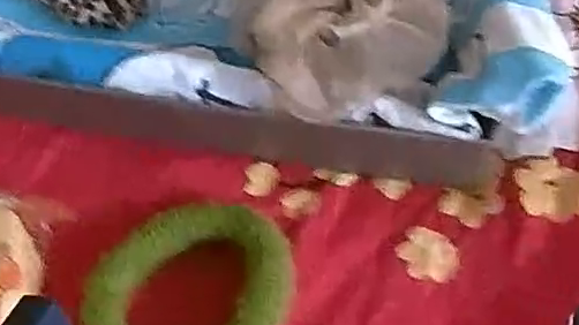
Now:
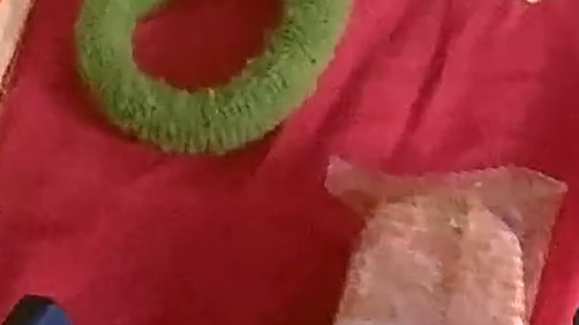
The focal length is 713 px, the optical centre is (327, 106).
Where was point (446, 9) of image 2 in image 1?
[368, 293]
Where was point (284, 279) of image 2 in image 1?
out of view
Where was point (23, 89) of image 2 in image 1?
out of view
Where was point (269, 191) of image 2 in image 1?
out of view
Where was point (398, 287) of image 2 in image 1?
out of view
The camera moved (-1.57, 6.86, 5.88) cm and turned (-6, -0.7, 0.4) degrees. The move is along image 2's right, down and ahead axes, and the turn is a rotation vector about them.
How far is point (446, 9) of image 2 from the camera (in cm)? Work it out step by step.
In image 1: (368, 293)
Lens distortion: small
Without the rotation = (368, 293) rotated by (6, 0.7, -0.4) degrees = (377, 215)
Parallax in y = 215 - 9 = 206 px
Pixels from centre = 215 - 106 = 109 px
Depth = (focal length * move down - pixels from centre * move ahead) / parallax = (713 * 6.86 - 109 * 5.88) / 206 = (4891.18 - 640.92) / 206 = 4250.26 / 206 = 20.6 cm
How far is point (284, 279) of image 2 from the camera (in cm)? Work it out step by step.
In image 1: out of view, so can't triangulate
Depth by eye ~ 16.7 cm
